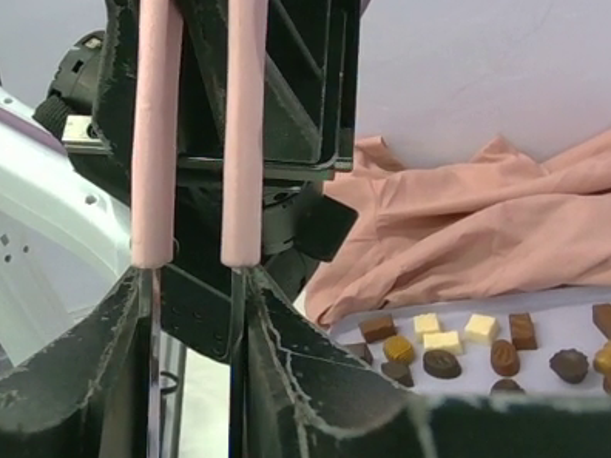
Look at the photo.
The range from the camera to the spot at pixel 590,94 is 82.8 cm.
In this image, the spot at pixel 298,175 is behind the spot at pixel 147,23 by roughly 5.8 cm.
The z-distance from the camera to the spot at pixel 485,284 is 69.8 cm.
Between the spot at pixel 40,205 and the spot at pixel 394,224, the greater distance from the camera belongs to the spot at pixel 394,224.
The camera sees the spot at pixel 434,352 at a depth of 66.7 cm.
